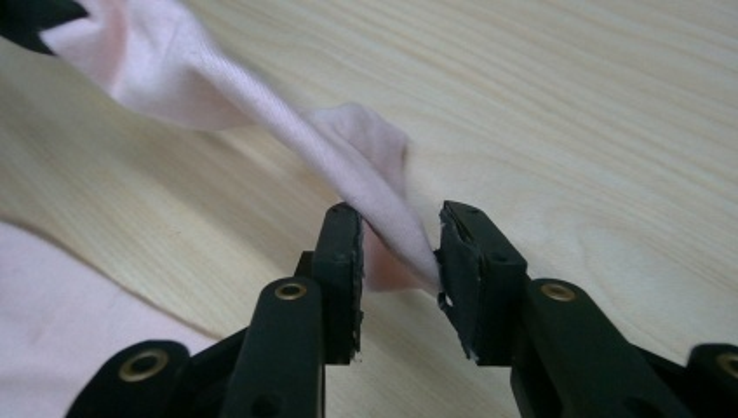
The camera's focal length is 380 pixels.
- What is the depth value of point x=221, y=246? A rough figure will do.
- 0.15 m.
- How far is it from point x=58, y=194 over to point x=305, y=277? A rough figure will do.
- 0.16 m.
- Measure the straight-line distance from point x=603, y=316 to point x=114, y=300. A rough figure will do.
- 0.16 m.
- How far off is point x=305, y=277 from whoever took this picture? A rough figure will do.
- 0.07 m.
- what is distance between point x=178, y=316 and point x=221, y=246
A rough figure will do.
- 0.03 m.
